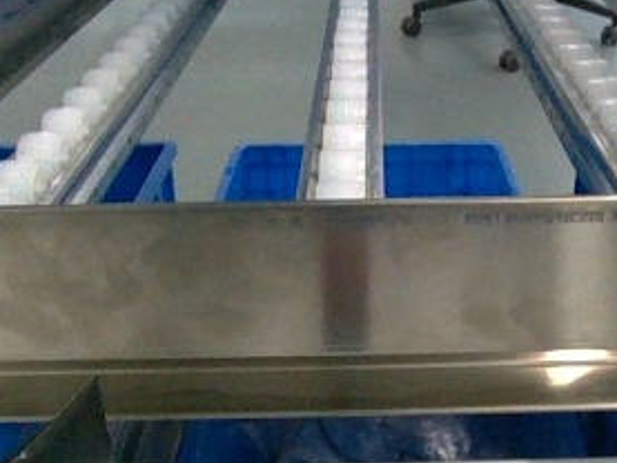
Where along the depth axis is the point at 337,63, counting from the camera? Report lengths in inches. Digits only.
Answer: 21.8
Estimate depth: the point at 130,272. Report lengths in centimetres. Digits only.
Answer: 32.7
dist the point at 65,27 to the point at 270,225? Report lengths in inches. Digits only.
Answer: 16.9
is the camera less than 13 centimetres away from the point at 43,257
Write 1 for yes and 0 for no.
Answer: 0
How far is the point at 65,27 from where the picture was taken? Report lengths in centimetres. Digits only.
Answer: 68.2
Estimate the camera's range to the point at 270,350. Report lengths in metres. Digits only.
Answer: 0.341
